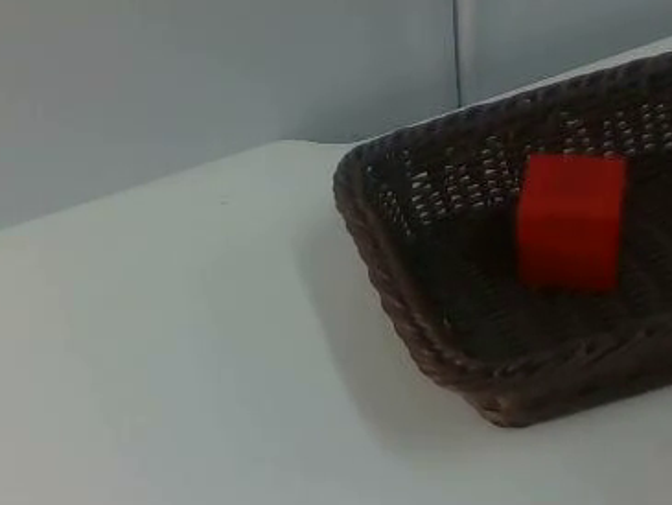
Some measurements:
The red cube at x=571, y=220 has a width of 48 millimetres.
